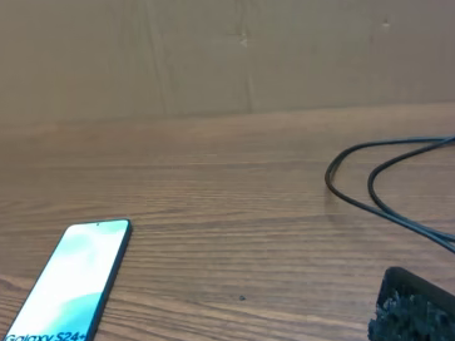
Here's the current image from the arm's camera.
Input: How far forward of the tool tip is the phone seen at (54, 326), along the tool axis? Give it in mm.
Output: 161
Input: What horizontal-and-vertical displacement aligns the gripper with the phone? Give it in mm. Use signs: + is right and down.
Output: -105, 203
